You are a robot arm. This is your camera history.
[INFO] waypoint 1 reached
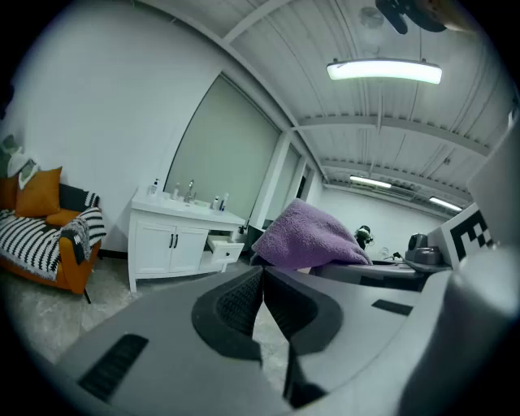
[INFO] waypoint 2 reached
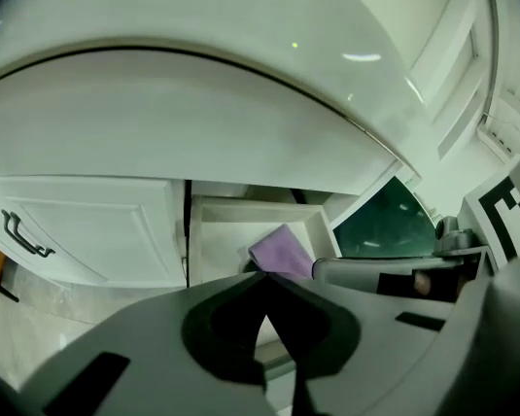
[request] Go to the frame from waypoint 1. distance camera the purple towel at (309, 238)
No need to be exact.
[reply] 12 cm
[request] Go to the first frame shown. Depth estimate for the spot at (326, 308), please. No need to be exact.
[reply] 5 cm
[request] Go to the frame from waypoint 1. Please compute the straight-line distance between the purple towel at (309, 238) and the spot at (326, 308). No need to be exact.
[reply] 7 cm
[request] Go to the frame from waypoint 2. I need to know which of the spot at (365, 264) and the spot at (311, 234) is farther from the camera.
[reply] the spot at (311, 234)
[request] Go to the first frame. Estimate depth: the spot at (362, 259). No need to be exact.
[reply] 10 cm
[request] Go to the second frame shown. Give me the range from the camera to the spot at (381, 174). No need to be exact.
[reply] 20 cm
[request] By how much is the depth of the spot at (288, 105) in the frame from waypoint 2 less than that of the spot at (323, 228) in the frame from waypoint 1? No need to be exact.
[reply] 4 cm
